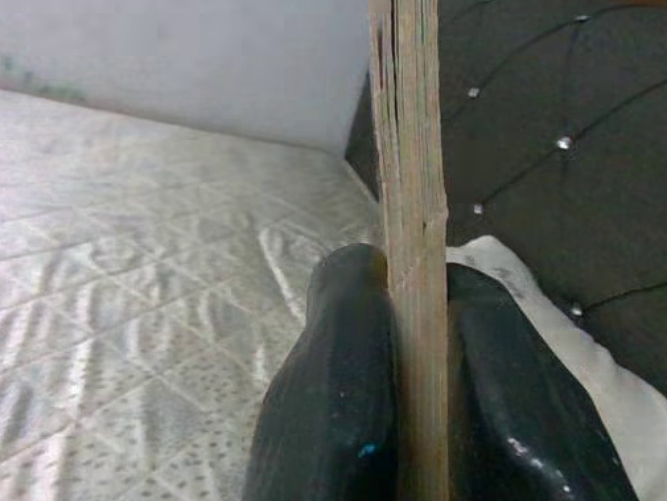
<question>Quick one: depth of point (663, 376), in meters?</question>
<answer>0.564 meters</answer>
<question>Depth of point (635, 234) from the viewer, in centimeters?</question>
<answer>61.9 centimeters</answer>
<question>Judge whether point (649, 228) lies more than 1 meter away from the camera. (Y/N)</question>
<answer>N</answer>
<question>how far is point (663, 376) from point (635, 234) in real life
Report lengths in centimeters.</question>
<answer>16.7 centimeters</answer>
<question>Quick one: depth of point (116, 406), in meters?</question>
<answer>0.575 meters</answer>
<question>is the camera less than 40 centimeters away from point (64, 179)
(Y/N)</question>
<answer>N</answer>
